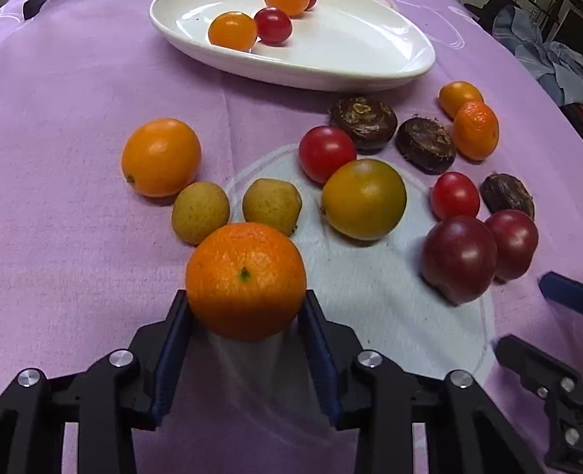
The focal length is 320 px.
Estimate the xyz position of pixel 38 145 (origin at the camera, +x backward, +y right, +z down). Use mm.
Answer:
(-146, -158, -57)

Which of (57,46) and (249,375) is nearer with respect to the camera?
(249,375)

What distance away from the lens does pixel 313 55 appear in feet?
0.746

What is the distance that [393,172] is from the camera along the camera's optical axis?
13.9 cm

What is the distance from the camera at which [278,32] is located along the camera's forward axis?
0.696 feet

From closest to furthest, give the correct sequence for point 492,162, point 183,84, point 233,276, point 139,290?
point 233,276, point 139,290, point 183,84, point 492,162

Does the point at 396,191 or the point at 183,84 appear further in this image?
the point at 183,84

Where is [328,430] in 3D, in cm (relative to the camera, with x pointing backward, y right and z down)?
(-10.9, 1.8, 7.7)

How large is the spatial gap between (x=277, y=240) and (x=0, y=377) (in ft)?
0.466

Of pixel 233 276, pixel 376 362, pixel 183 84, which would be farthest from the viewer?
pixel 183 84

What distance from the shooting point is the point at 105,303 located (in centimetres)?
11.7

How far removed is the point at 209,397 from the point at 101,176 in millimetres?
125

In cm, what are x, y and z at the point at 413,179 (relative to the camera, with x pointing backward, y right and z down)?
(-18.6, 7.7, -3.5)

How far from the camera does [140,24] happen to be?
22.9cm

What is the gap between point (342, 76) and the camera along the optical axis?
0.546ft

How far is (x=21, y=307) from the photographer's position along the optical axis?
4.11 inches

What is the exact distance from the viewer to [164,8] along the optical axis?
20.8 cm

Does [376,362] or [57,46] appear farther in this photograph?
[57,46]

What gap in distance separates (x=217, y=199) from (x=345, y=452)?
0.392 feet

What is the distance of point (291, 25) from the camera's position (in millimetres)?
214

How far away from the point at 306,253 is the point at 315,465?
9.5 cm

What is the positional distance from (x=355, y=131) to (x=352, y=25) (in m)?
0.197

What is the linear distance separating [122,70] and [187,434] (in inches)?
9.54
